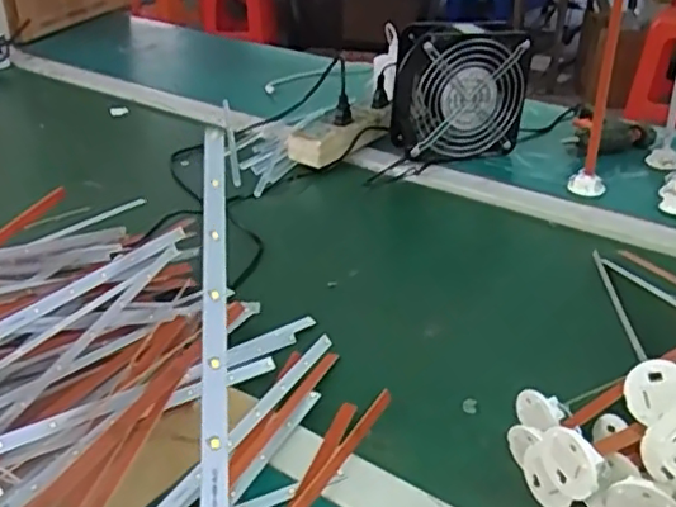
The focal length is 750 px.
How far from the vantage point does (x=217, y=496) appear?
25.1 cm

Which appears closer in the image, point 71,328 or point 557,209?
point 71,328

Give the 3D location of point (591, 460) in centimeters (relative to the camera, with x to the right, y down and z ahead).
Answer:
(13.3, 10.9, 39.0)

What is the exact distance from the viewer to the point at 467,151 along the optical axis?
927mm

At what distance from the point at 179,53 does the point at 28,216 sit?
980 mm

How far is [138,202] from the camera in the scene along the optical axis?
2.436 ft

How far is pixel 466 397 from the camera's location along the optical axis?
0.545 m

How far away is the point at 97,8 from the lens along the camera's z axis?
175.6 centimetres

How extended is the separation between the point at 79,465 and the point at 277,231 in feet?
1.301

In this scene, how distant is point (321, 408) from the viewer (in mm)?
521

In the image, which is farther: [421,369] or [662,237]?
[662,237]

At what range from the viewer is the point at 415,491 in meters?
0.460

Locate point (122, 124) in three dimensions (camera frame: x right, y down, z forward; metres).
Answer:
(-0.329, -0.197, 1.140)

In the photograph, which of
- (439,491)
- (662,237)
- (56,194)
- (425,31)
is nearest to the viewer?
(439,491)

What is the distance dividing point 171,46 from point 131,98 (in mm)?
358

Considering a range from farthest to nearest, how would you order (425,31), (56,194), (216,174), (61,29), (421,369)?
(61,29) → (425,31) → (56,194) → (421,369) → (216,174)

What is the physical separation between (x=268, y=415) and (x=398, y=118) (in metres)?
0.518

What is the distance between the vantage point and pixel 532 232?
0.793m

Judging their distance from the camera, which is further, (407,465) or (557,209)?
(557,209)

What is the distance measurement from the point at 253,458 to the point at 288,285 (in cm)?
22.7

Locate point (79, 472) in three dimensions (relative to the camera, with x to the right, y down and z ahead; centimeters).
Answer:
(-14.5, 12.2, 41.7)

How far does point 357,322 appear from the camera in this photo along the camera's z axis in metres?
0.627

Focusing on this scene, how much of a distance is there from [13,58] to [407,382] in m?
1.107
